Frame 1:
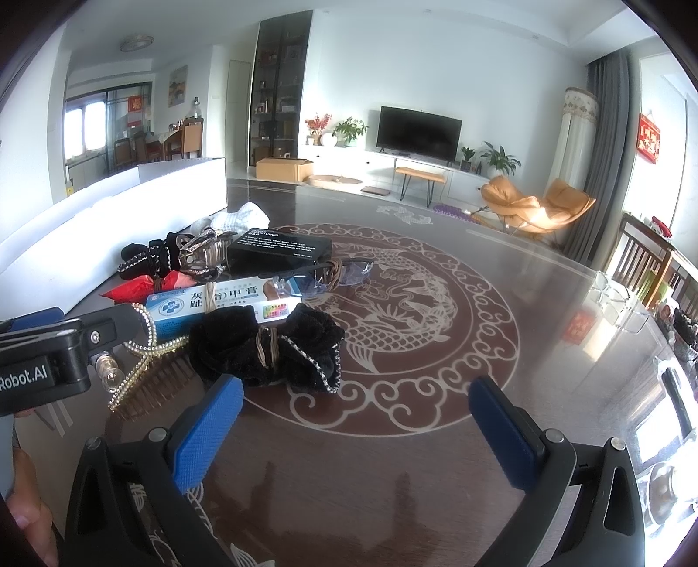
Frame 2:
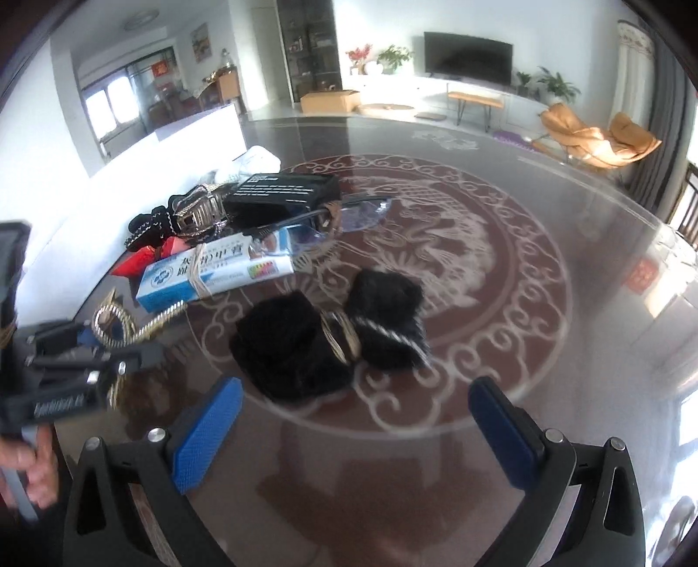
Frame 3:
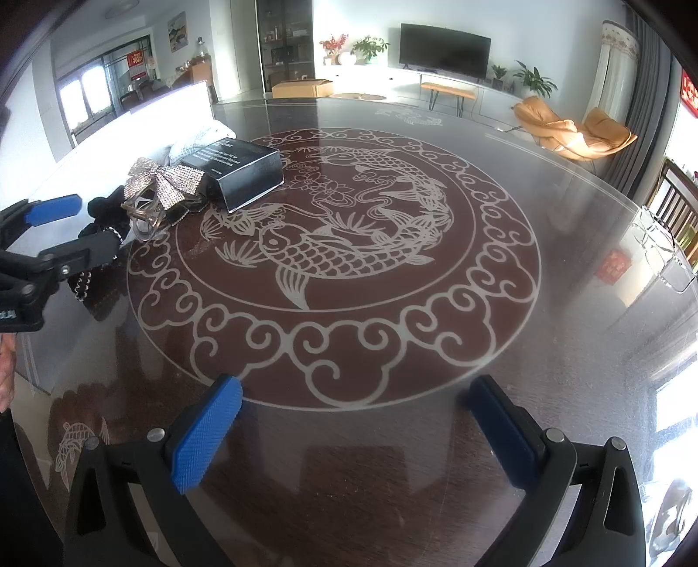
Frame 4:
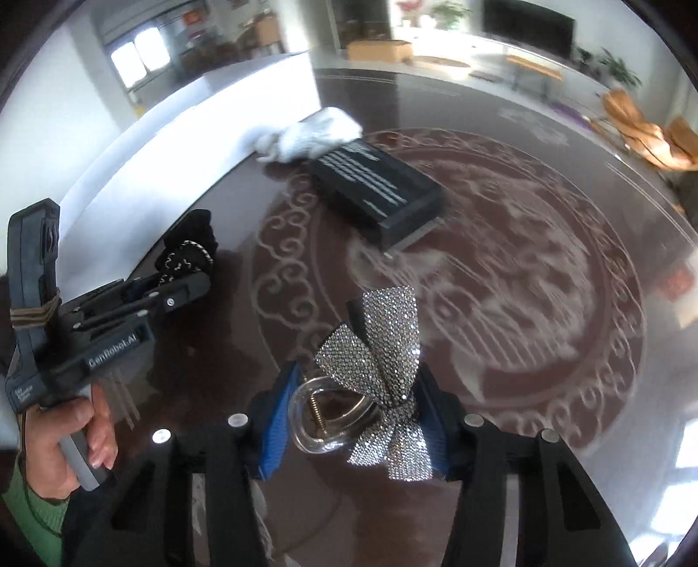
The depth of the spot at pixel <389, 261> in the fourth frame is 179 millimeters.
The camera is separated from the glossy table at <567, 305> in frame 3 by 140 millimeters.
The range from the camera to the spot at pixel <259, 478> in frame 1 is 119 millimeters.
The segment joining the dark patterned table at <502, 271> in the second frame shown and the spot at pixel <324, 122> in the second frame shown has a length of 503 millimeters.
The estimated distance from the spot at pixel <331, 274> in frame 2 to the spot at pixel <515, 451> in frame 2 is 166 millimeters.
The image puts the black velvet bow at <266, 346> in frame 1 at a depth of 161 millimeters.
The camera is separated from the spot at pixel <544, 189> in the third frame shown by 240 millimeters.
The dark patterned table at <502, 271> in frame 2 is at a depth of 190 millimeters.
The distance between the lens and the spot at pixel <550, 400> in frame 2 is 123 millimeters.
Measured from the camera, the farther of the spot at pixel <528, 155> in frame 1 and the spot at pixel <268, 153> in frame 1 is the spot at pixel <268, 153> in frame 1.
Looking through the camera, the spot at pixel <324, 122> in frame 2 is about 488 millimeters away.
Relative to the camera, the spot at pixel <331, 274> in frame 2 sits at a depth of 199 millimeters.
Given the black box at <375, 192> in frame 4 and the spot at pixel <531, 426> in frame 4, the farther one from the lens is the black box at <375, 192> in frame 4.
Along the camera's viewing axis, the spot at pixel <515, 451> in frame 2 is 62 millimeters out.
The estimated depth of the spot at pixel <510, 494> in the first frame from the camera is 114 millimeters.
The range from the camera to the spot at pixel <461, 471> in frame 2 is 109 millimeters.
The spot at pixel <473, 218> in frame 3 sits 190 millimeters from the camera.
